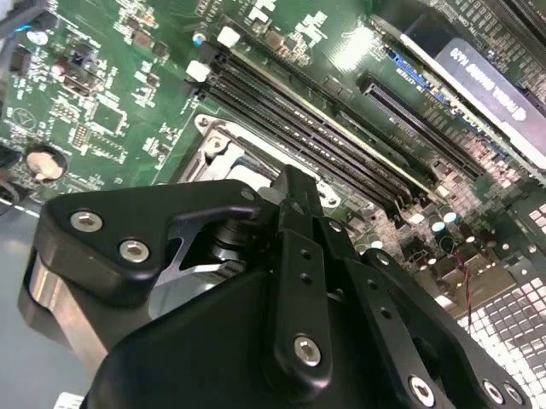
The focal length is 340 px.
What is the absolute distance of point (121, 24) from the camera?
161 mm

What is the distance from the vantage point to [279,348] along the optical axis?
0.061 m

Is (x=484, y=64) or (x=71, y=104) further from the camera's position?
(x=71, y=104)

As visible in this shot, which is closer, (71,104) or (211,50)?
(211,50)

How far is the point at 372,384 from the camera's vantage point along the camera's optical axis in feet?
0.227

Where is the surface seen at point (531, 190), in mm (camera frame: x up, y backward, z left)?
(8, -211, -164)

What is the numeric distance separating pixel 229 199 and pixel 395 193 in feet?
0.461

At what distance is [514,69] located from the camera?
0.168m

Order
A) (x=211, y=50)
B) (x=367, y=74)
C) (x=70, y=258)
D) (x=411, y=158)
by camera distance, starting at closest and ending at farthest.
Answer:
(x=70, y=258) → (x=211, y=50) → (x=367, y=74) → (x=411, y=158)

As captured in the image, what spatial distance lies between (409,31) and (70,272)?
0.109 m

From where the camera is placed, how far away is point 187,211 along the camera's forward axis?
0.090 m

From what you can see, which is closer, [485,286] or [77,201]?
[77,201]

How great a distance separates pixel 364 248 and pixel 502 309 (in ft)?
0.305

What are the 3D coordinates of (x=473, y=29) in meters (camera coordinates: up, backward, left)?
(0.082, -0.158, -0.095)

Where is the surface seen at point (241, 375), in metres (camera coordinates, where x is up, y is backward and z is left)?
(-0.031, -0.060, 0.005)

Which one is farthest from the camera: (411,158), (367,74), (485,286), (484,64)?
(485,286)

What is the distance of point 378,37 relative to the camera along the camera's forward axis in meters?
0.161

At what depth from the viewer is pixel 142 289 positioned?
0.069 metres

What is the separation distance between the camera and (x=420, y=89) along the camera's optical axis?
17.6 centimetres

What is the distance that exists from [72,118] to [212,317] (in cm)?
17.5

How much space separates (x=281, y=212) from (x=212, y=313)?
0.053 metres

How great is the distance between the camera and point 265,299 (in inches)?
3.10

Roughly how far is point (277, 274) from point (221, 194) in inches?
1.37
